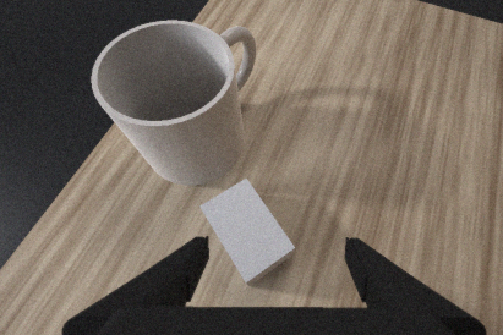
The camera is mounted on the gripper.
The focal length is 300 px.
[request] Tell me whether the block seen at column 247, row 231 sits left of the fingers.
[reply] yes
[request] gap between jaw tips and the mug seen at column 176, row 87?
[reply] Around 15.7 centimetres to the mug seen at column 176, row 87.
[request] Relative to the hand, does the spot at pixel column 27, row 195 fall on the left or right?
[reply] Left, I think.
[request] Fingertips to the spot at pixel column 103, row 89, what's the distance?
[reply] Estimated at 13.0 centimetres.
